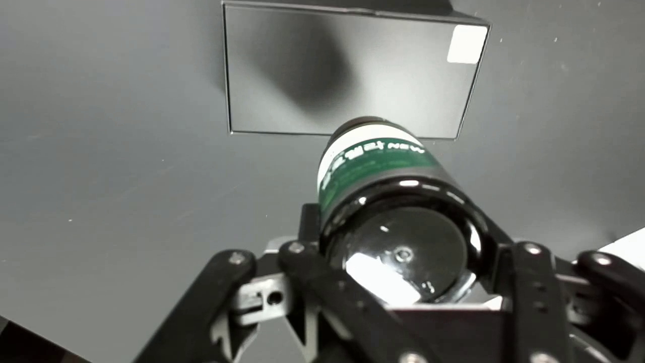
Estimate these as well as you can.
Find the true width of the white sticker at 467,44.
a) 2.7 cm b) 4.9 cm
a) 2.7 cm
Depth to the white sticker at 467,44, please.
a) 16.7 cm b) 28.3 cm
b) 28.3 cm
